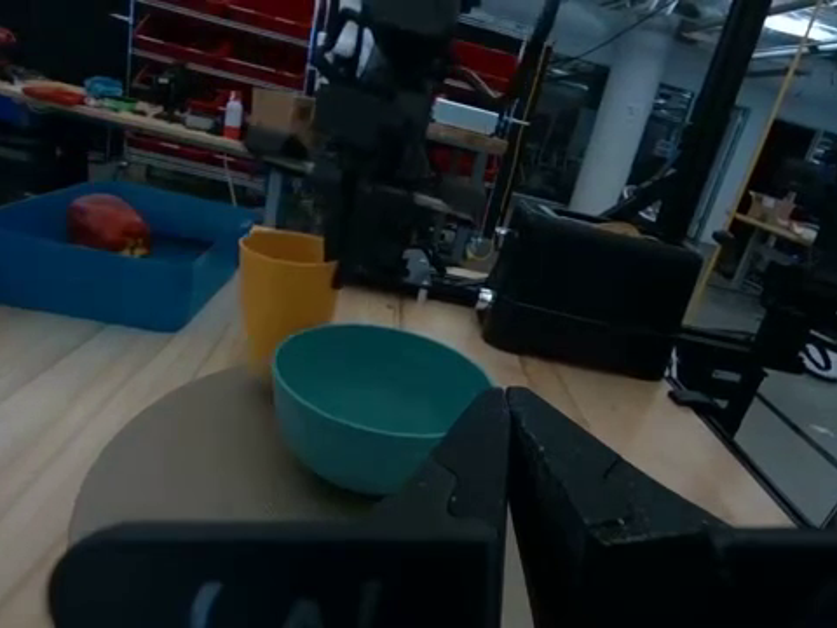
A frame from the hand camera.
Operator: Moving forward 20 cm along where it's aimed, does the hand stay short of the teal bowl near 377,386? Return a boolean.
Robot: true
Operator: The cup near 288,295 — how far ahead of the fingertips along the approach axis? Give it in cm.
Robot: about 28.4 cm
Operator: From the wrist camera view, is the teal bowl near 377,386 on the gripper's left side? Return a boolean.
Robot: true
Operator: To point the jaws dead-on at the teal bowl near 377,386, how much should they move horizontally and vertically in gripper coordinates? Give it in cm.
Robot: left by 7.6 cm and down by 14.4 cm
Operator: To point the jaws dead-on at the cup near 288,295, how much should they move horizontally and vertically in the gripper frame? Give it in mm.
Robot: left by 133 mm and down by 65 mm
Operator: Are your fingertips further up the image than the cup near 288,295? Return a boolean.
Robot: false
